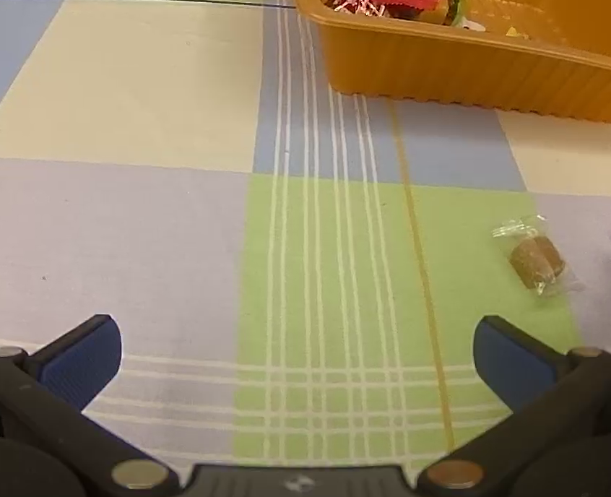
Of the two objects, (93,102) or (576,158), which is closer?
(93,102)

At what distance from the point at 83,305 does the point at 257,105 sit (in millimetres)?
149

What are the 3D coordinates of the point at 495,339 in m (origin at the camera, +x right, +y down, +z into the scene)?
(0.047, 0.024, 0.129)

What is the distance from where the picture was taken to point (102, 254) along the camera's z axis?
8.44 inches

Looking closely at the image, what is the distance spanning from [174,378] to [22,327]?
6.4 cm

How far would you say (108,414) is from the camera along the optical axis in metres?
0.17

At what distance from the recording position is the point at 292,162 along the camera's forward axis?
0.26 meters

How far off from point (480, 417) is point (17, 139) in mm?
252

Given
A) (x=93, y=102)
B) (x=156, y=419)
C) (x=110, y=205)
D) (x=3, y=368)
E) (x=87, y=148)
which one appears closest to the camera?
(x=3, y=368)

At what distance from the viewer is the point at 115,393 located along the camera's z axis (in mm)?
179

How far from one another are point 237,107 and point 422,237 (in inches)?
4.83

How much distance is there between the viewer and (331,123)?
0.948ft

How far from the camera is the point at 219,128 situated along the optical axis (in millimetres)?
272

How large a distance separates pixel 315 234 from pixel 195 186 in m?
0.06

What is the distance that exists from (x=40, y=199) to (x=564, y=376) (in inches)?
8.73

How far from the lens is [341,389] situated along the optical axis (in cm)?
19.4

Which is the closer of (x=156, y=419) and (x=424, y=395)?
(x=156, y=419)

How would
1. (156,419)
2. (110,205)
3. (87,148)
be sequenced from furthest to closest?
(87,148) → (110,205) → (156,419)

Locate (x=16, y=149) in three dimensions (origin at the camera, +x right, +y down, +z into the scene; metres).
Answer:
(-0.146, -0.047, 0.242)

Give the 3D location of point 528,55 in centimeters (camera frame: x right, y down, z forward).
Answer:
(12.5, -10.4, 26.7)

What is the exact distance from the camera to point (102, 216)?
22.6 centimetres

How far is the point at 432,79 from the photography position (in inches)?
11.52

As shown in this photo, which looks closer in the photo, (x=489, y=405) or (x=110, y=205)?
(x=489, y=405)
